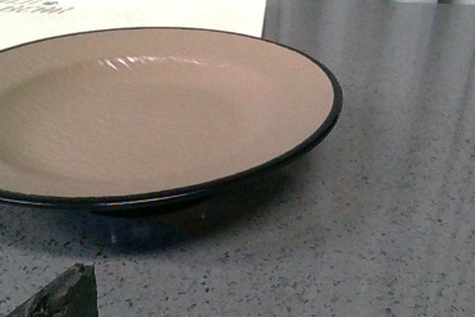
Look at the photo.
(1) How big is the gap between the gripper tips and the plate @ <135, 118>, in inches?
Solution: 9.2
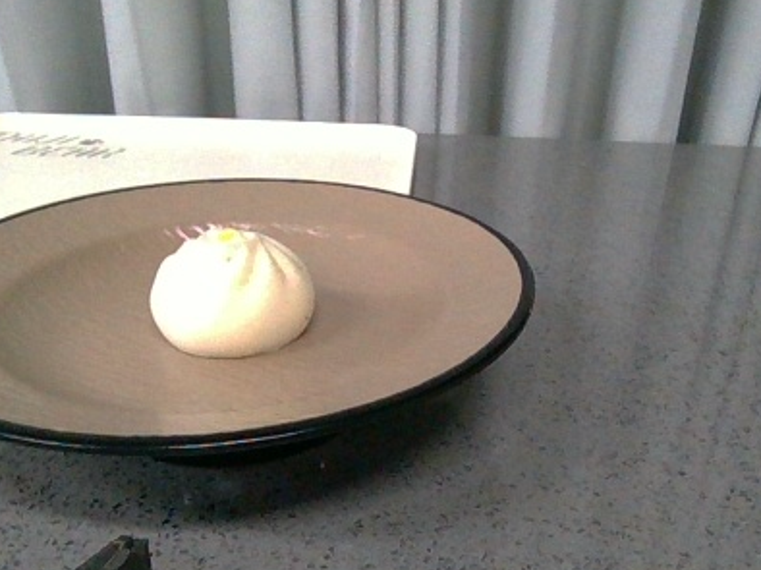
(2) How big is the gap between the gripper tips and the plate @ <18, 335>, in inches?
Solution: 8.5
